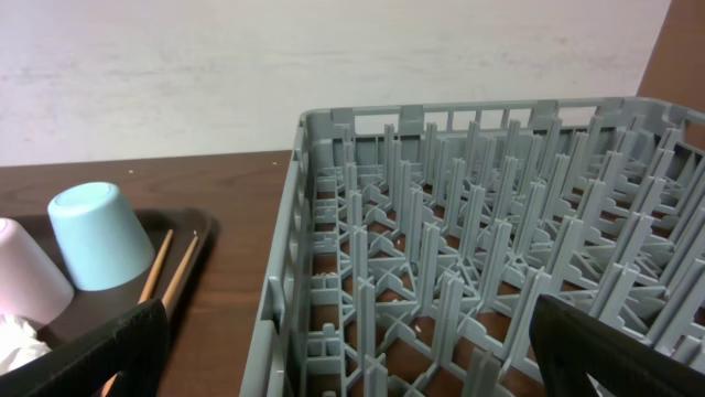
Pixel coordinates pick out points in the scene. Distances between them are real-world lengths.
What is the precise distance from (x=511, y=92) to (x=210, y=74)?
0.470m

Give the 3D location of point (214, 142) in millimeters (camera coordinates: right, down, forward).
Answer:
(-223, -90, 590)

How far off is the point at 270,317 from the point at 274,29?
1.472 feet

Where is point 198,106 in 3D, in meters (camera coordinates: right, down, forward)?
(-0.236, -0.142, 0.558)

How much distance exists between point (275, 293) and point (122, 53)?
19.75 inches

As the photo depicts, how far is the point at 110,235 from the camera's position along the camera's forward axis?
0.318m

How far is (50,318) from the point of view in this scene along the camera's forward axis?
0.302 metres

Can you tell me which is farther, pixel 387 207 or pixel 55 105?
pixel 55 105

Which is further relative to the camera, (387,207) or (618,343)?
(387,207)

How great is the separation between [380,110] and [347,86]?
0.378 ft

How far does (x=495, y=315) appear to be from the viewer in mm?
293

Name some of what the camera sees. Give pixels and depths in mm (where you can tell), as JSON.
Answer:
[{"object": "grey rack", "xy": [442, 221]}, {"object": "light-blue cup", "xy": [99, 234], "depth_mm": 312}]

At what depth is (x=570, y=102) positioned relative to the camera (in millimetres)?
455

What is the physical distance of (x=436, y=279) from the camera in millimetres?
321

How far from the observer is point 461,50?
1.760 ft

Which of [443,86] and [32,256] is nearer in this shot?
[32,256]

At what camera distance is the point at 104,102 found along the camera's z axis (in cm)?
54.7

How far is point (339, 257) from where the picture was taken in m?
0.354
